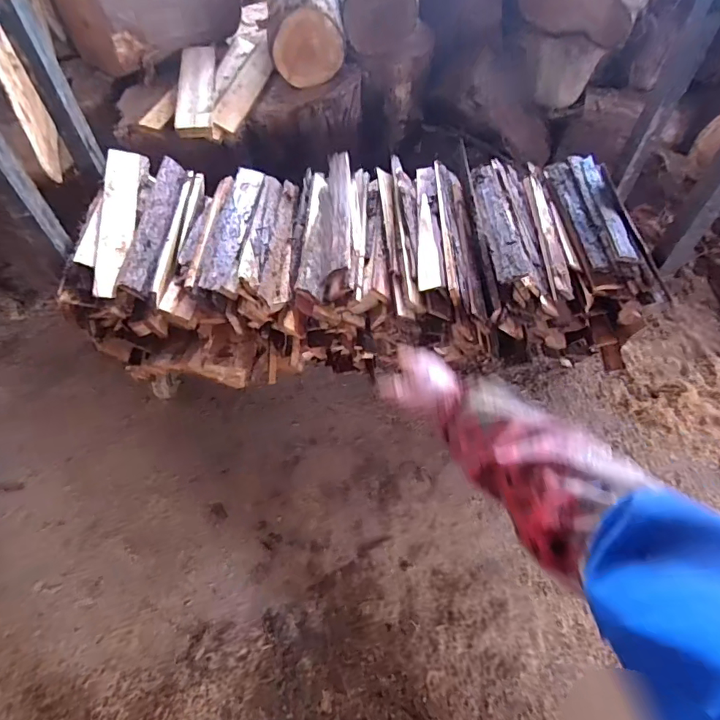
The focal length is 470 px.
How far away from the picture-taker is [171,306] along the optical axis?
1.086m

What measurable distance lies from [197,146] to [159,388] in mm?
788

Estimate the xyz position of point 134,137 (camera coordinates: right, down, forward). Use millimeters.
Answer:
(-709, -699, 1508)

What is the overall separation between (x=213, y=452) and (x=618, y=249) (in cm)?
126.7

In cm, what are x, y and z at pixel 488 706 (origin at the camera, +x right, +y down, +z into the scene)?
(30.5, 82.4, 110.3)

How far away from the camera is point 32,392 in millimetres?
1525

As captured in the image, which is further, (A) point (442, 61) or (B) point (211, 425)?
(A) point (442, 61)

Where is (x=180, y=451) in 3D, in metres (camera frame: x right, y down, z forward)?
(-0.549, 0.282, 1.439)

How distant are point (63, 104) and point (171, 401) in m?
0.831

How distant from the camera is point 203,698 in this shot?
43.39 inches

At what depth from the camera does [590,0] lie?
1.717m

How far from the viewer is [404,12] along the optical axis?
1.602 meters

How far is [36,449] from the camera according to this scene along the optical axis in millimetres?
1420

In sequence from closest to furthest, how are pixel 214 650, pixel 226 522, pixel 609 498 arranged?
pixel 609 498 < pixel 214 650 < pixel 226 522

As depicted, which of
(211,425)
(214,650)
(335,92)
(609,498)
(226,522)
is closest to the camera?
(609,498)

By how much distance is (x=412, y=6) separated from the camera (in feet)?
5.311

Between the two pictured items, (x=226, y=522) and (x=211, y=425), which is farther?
(x=211, y=425)

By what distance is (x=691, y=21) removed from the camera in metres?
1.109

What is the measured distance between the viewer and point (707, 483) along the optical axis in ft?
4.466

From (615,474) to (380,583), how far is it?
1035mm

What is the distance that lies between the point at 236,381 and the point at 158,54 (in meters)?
1.256

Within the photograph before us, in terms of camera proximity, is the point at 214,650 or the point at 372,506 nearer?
the point at 214,650

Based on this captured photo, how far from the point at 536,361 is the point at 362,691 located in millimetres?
1126
